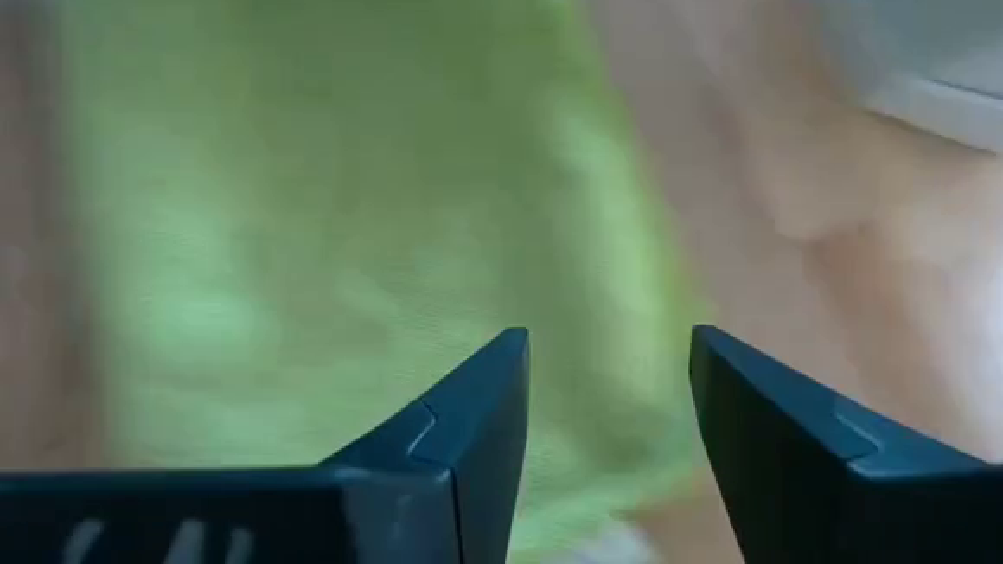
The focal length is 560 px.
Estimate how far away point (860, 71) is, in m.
0.192
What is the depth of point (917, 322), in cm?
18.3
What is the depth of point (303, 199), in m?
0.159
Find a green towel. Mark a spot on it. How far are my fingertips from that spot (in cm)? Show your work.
Where the fingertips would meet: at (618, 352), depth ≈ 10.9 cm
Green towel: at (367, 198), depth ≈ 16.3 cm
Ahead = object depth - fingertip depth = 16.3 - 10.9 = 5.4 cm
Right of the fingertips ≈ -6.8 cm
Down from the fingertips ≈ -3.5 cm
Straight-line distance = sqrt(ahead^2 + right^2 + down^2) = sqrt(5.4^2 + (-6.8)^2 + (-3.5)^2) = 9.4 cm
